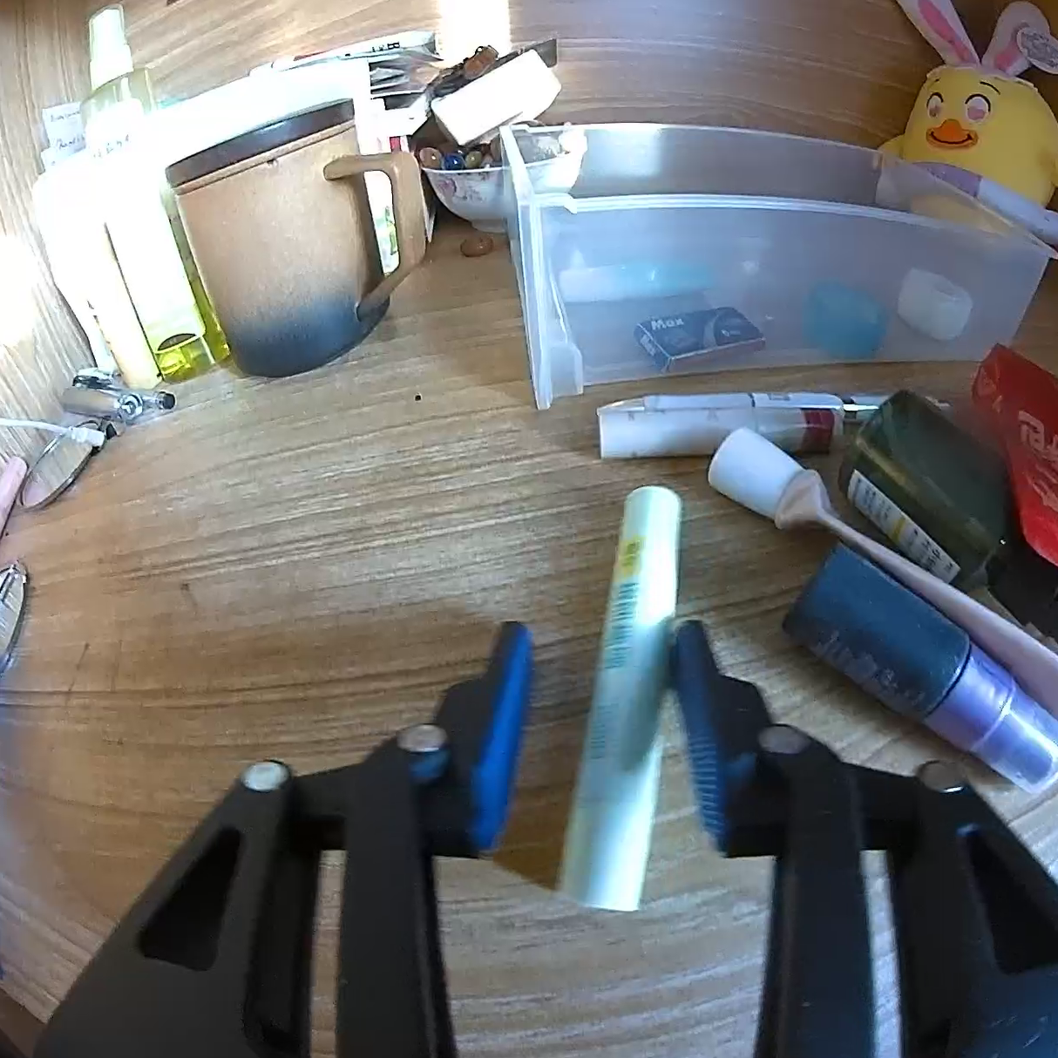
1. If the purple spray bottle at <928, 665> were pushed directly away from the centre of the photo, which way would it move in the image, left or right?
right
2. Sorting the brown-and-blue mug and the pale green tube by pixel row counted from the top, smallest first, which ends up first in the list: the brown-and-blue mug or the pale green tube?
the brown-and-blue mug
3. Suppose the pale green tube leans over sideways onto the dark green bottle at <928, 482>. Which side of the pale green tube should be propped, right or left, camera's view?
right
4. Which way would you flick the brown-and-blue mug, right or left from the camera's view, to widen its gap to the purple spray bottle at <928, 665>?
left
5. If the screen darkens row by row starting at the top, which of the purple spray bottle at <928, 665> or the yellow plush chick goes dark first?
the yellow plush chick
6. If the photo were flipped upside down, which of the yellow plush chick or the pale green tube would end up nearer the top edge?
the pale green tube
